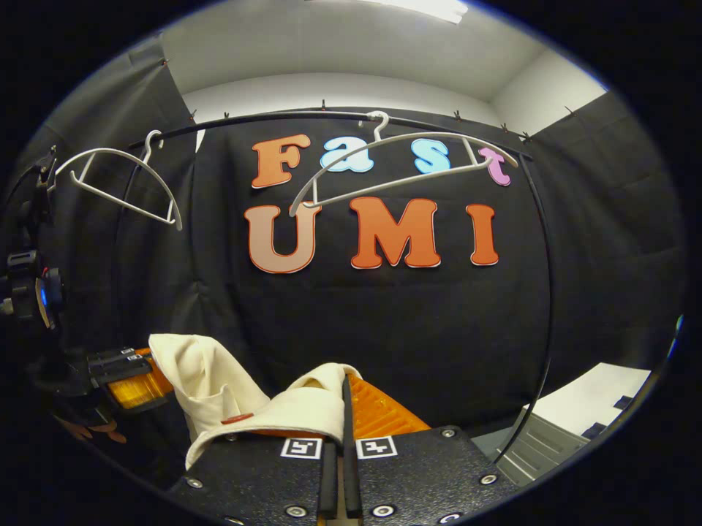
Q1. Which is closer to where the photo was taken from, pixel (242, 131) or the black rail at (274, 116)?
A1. black rail at (274, 116)

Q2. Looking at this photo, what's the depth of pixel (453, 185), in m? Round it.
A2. 0.98

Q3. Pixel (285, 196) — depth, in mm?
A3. 927

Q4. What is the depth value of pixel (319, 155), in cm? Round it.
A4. 98

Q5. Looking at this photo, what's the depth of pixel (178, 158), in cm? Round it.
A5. 82

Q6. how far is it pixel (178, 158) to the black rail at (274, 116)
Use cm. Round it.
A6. 90

